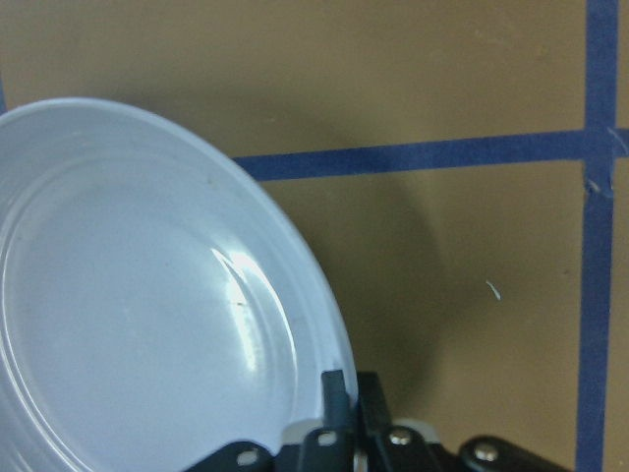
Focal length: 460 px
less depth (pixel column 35, row 395 vs pixel column 397, row 178): pixel column 397, row 178
pixel column 216, row 131 distance from lens: 18 cm
sensor-to-pixel column 277, row 333 distance: 17 cm
pixel column 428, row 296 range from camera: 17 cm
